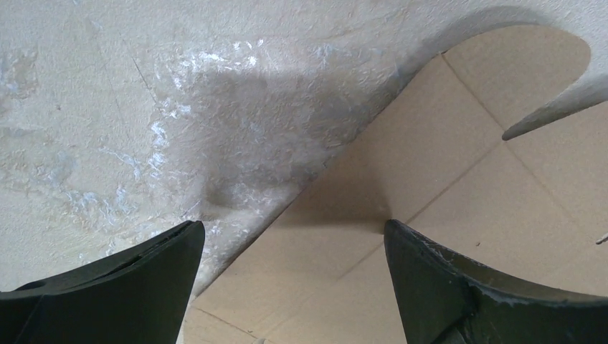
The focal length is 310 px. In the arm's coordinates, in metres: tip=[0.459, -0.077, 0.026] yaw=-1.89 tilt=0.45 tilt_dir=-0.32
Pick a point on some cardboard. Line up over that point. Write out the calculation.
Cardboard: pixel (501, 198)
Spot straight below the gripper: (292, 220)
Offset right in the picture ≈ 0.101 m
Offset up in the picture ≈ 0.013 m
Picture right, in the arm's axes = (cos(yaw), sin(yaw)) = (cos(-1.89), sin(-1.89)) = (-0.314, -0.949)
Picture up, in the arm's axes = (-sin(yaw), cos(yaw)) = (0.949, -0.314)
Move = offset right * picture right + offset up * picture up = 0.101 * (-0.314, -0.949) + 0.013 * (0.949, -0.314) = (-0.019, -0.100) m
Goal = tip + move = (0.459, -0.077) + (-0.019, -0.100) = (0.440, -0.177) m
Length of the move = sqrt((-0.019)^2 + (-0.100)^2) = 0.102 m
Lined up before moving (within 0.02 m)? 0.102 >= 0.02, so no
